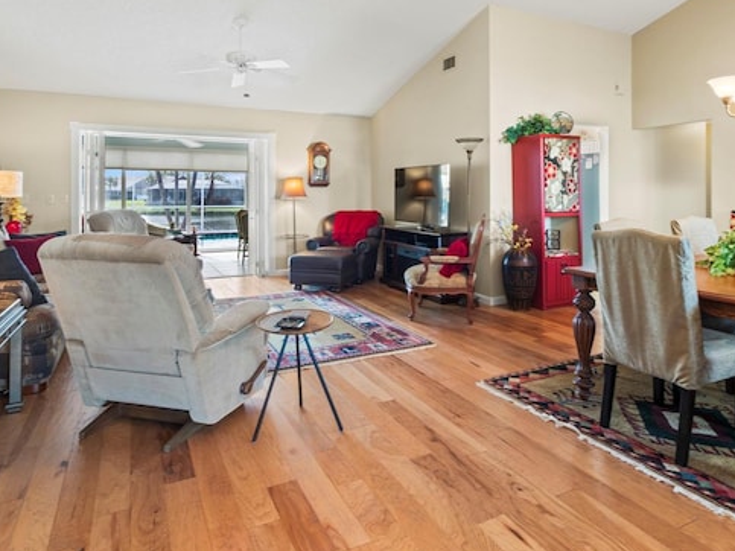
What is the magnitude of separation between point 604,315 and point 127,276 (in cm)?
229

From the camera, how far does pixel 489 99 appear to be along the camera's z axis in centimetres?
532

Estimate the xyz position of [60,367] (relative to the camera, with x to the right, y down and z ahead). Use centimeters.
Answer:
(-224, 67, 360)

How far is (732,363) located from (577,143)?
12.1 ft

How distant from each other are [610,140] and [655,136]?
0.77m

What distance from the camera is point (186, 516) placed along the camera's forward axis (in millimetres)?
1926

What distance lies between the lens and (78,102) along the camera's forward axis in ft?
21.0

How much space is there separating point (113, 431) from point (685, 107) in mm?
6416

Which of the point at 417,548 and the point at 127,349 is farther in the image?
the point at 127,349

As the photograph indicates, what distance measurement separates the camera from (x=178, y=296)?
218cm

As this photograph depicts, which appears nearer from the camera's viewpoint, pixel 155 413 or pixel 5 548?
pixel 5 548

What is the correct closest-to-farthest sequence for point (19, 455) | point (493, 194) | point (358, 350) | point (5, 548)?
point (5, 548) < point (19, 455) < point (358, 350) < point (493, 194)

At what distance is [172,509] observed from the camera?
6.46 feet

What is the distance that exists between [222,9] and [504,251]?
381 cm

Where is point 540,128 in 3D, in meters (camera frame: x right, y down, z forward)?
(1.78, -1.52, 5.19)

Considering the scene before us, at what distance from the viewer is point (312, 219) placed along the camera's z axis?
7918mm

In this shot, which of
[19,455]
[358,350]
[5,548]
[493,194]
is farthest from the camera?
[493,194]

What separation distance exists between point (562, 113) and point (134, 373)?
16.3 feet

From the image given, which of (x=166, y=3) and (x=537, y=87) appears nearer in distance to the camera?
(x=166, y=3)

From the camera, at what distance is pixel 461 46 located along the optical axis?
18.7 feet

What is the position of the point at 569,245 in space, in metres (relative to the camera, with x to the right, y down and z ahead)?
(2.24, -0.33, 5.62)

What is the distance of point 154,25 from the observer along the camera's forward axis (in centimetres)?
496

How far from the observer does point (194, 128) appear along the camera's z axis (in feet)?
23.0
